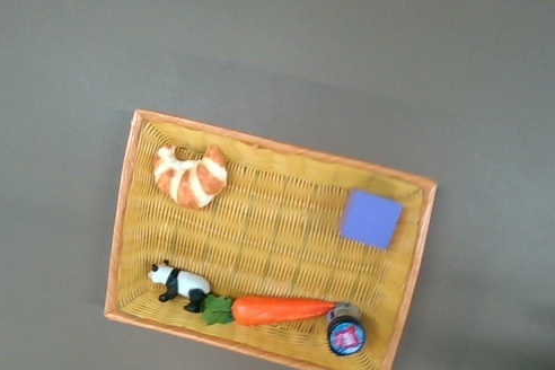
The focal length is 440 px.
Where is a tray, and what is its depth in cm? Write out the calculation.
Pixel: (267, 238)
Endpoints: (116, 214), (414, 286)
Apparent span = √((414 - 116)² + (286 - 214)²) = 307 px
Actual span ≈ 39.8 cm
Distance from the camera = focal length × actual span / apparent span = 440 × 39.8 / 307 = 57.0 cm
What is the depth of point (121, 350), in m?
0.67
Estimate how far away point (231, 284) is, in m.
0.64
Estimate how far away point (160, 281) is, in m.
0.62
